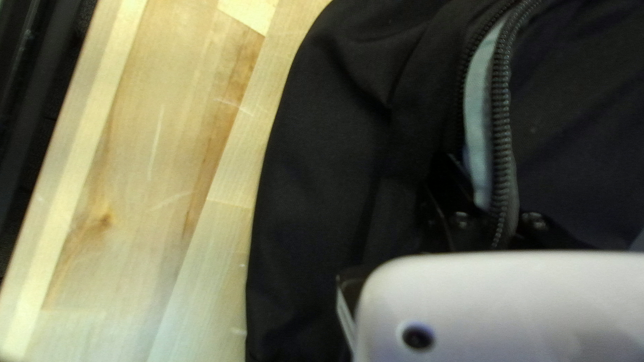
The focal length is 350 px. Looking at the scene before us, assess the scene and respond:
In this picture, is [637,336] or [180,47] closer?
[637,336]

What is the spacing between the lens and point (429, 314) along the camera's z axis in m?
0.069

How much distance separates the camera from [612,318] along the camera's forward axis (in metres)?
0.067

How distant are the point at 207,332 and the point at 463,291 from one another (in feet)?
0.608

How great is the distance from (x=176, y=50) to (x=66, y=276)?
11.8 cm

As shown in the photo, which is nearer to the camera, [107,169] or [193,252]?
[107,169]

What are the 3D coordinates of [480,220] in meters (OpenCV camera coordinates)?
(0.054, 0.015, 0.117)

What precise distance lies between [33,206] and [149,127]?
0.190ft

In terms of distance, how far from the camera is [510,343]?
6.3 centimetres

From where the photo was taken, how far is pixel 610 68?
0.699 ft

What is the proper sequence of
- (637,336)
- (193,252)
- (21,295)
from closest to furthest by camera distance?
1. (637,336)
2. (21,295)
3. (193,252)

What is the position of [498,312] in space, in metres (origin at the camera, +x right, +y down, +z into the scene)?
(0.035, 0.026, 0.068)

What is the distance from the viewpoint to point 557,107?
0.213 meters

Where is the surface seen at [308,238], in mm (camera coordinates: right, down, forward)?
(-5, 36, 207)

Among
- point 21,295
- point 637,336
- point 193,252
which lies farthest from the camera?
point 193,252

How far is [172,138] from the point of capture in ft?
0.576

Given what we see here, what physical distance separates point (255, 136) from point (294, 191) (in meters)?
0.039

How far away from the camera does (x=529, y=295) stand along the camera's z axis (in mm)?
71

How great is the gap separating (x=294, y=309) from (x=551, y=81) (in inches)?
8.19

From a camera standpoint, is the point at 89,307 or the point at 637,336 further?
the point at 89,307

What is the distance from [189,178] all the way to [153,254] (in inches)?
1.73

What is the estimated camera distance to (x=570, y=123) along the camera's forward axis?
0.698 ft

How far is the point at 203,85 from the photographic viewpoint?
17.8 centimetres
